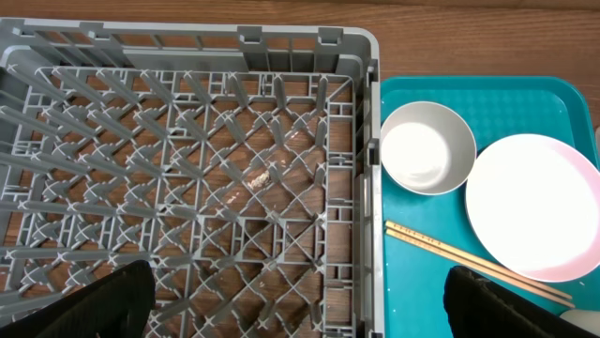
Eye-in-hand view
Relative to my fingers, the dish rack at pixel (x=188, y=38) is on my left.
On the wrist cam picture, the dish rack at pixel (x=188, y=38) is away from where the fingers aim, vertically, by 5.3 centimeters up.
